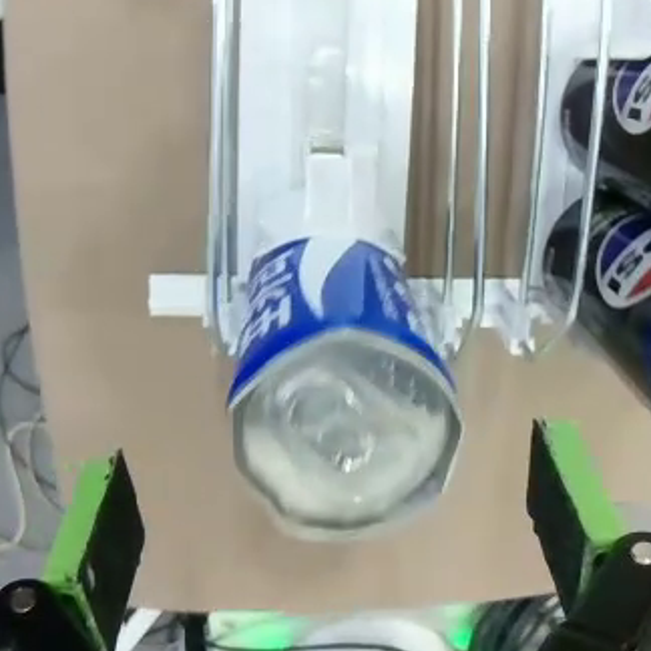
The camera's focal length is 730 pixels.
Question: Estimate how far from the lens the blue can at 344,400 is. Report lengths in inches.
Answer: 5.9

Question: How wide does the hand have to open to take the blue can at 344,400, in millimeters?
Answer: 46

